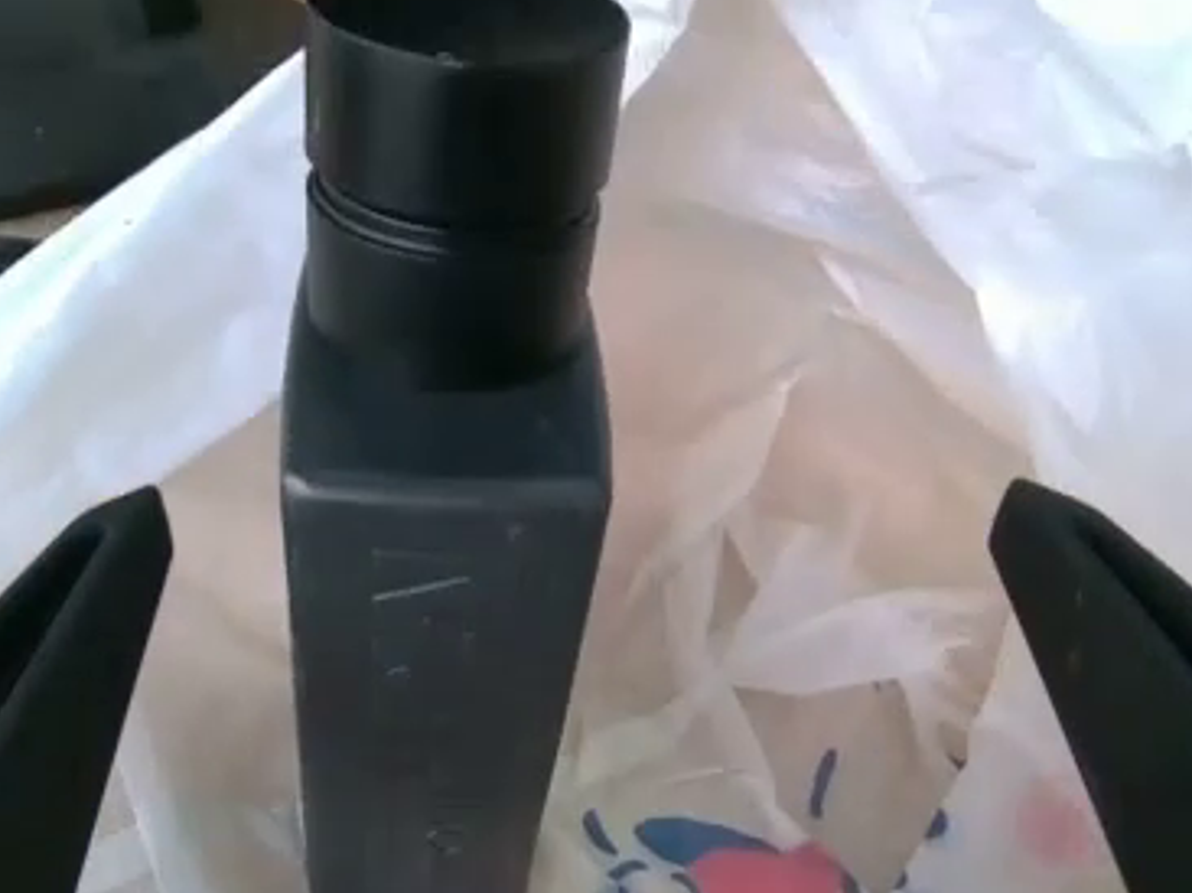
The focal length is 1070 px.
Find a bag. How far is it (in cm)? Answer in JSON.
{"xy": [1030, 229], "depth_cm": 15.9}
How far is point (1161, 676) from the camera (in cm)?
9.1
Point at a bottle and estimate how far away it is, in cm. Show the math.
Position in the image: (444, 402)
Endpoints: (285, 456), (607, 468)
Size in the image = √((607 - 285)² + (468 - 456)²) = 322 px
Real size ≈ 3.0 cm
Depth = focal length × real size / size in the image = 1070 × 3.0 / 322 = 10.0 cm
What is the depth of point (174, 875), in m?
0.172
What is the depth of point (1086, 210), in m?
0.151
